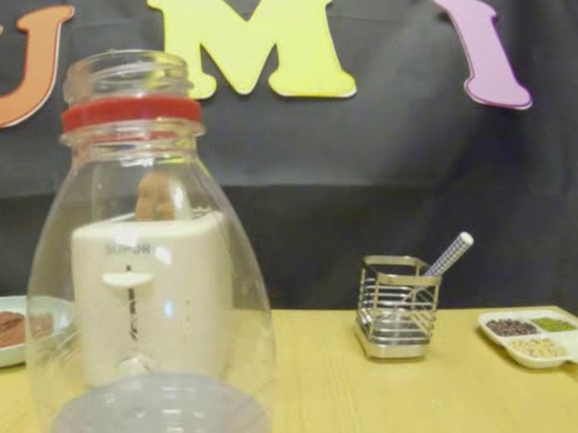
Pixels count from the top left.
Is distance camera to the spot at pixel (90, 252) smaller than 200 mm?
yep
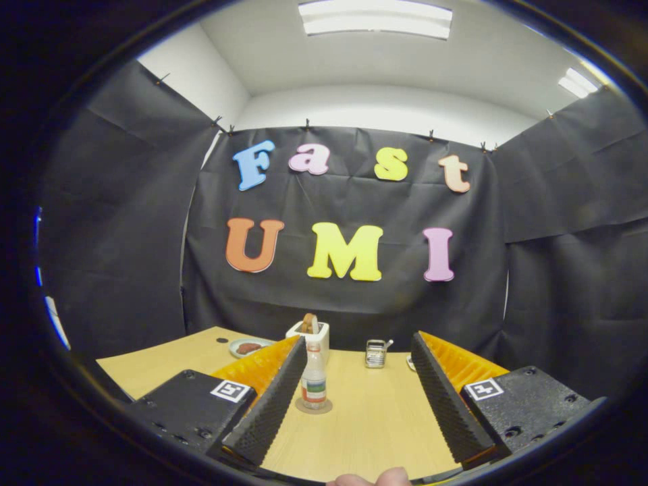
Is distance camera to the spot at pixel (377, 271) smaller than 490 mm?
nope
